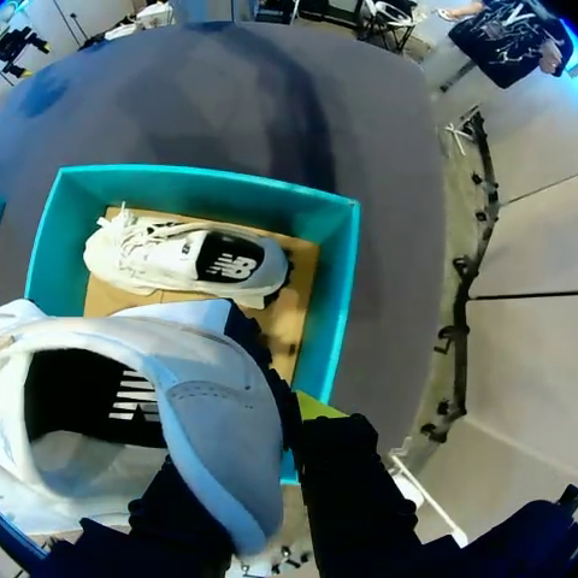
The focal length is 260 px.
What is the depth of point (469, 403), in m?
1.014
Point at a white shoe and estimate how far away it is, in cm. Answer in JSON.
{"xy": [186, 259], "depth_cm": 24.4}
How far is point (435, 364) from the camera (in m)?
1.174
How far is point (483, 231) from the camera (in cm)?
123.4
